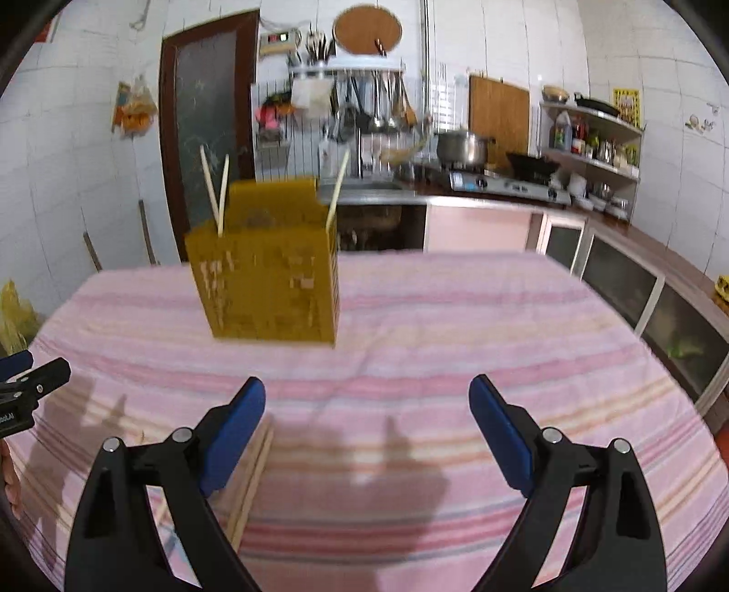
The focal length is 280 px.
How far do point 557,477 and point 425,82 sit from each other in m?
1.68

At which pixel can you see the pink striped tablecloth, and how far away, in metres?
(456, 319), 0.330 metres

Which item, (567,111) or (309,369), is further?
(567,111)

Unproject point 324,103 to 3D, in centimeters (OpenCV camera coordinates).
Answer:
(-20.4, -96.6, 112.8)

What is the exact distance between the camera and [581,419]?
0.19 m

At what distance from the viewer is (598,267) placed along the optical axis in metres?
1.07

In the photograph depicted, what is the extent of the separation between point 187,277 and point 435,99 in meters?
1.50

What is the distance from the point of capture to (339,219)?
1.09m

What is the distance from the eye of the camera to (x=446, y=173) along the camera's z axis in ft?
3.50

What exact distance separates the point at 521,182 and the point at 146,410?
141.5cm

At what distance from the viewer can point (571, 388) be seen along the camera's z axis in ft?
0.72

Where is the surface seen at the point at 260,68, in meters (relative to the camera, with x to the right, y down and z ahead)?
(-0.570, -1.249, 1.056)

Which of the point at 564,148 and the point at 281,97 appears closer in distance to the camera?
the point at 281,97

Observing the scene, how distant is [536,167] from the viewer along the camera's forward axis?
108.1 cm

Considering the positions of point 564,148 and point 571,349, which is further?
point 564,148

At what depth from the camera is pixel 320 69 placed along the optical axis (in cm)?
105.0

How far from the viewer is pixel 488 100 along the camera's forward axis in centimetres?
122.3

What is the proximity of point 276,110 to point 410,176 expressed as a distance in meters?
0.80
